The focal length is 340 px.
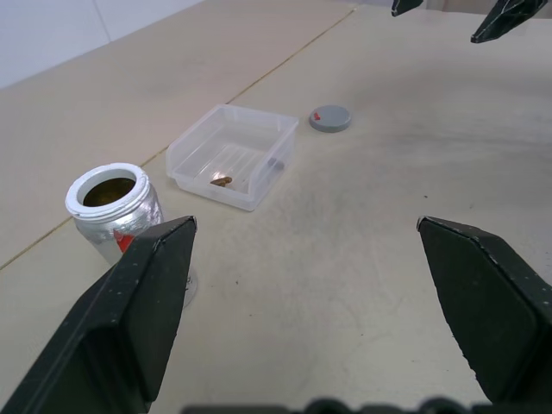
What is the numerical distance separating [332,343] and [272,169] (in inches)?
6.80

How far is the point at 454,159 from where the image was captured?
13.35 inches

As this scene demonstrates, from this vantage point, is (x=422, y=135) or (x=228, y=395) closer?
(x=228, y=395)

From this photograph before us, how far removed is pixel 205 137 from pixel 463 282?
33.8 centimetres

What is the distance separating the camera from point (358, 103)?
1.421 ft

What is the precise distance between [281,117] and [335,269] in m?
0.165

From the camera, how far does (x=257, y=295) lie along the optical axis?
249mm

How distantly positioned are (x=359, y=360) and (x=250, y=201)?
0.158 metres

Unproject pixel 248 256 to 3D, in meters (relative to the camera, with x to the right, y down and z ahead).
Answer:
(-0.023, 0.039, 0.275)

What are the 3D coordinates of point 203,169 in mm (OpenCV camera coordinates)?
(-77, -41, 355)

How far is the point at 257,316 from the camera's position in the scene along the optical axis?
23.7cm

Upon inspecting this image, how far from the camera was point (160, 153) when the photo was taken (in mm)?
389

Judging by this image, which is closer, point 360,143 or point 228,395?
point 228,395

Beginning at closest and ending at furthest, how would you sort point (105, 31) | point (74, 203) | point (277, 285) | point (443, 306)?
1. point (443, 306)
2. point (74, 203)
3. point (277, 285)
4. point (105, 31)

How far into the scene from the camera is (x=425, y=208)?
296 mm

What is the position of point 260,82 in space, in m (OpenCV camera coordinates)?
(-0.025, -0.186, 0.497)

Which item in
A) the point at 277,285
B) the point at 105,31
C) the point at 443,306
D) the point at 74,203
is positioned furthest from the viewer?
the point at 105,31

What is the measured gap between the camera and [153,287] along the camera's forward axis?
7.0cm

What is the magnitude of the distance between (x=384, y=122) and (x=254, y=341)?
29.3 cm

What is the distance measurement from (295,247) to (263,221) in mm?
41

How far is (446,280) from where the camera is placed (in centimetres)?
8.8

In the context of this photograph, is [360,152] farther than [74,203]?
Yes

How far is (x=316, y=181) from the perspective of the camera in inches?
13.14
